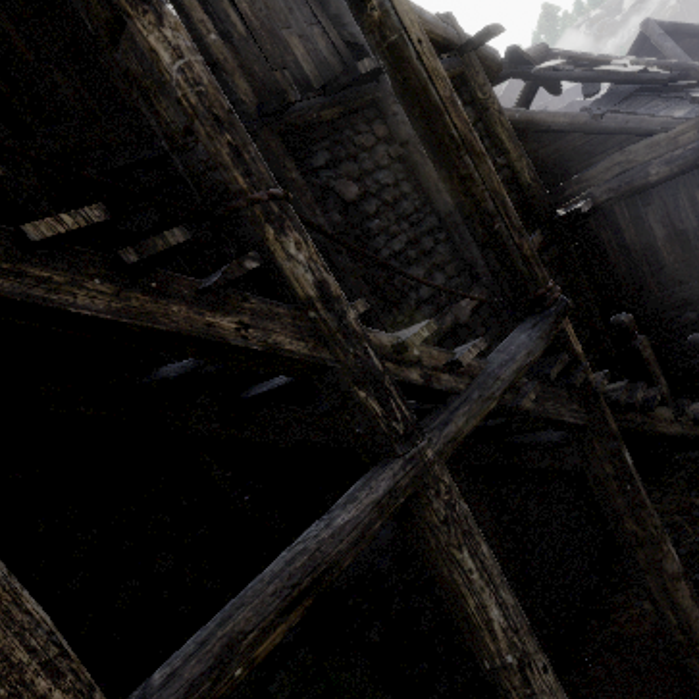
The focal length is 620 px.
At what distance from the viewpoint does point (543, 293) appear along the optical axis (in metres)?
5.22

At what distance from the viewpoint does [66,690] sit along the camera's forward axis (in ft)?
7.17

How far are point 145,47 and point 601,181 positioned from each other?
440 inches

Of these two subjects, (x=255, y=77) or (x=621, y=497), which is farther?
(x=255, y=77)

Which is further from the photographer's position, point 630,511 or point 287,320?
point 630,511

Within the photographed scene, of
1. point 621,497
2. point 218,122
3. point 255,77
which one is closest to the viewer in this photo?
point 218,122

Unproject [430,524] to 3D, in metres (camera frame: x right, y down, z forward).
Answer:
(0.51, 1.09, 3.70)

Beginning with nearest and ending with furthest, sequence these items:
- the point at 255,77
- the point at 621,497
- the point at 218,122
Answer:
the point at 218,122 → the point at 621,497 → the point at 255,77

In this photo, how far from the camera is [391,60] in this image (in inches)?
197

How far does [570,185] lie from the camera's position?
13.0 meters

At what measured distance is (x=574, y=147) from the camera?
12727 millimetres

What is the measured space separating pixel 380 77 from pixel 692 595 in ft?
22.8

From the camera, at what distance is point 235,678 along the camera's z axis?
2.59 metres

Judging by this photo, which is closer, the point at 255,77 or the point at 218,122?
the point at 218,122

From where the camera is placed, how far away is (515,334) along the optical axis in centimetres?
495

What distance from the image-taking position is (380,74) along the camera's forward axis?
7994mm

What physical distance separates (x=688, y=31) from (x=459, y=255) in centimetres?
1979

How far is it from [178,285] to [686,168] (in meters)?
11.3

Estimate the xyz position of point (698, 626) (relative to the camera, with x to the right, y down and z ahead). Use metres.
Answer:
(3.46, 2.74, 5.60)

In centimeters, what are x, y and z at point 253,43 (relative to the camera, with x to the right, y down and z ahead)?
(-99, -320, 708)

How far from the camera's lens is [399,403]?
3706mm

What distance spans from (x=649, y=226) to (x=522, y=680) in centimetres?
1070

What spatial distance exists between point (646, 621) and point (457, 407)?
5927 millimetres
